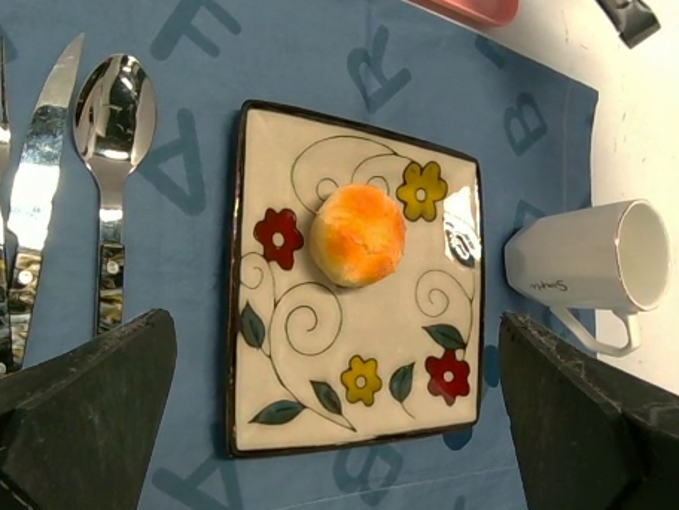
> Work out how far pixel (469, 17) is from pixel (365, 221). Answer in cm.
25.4 cm
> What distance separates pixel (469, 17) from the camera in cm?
50.5 cm
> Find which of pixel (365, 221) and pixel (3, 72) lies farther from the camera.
Pixel (365, 221)
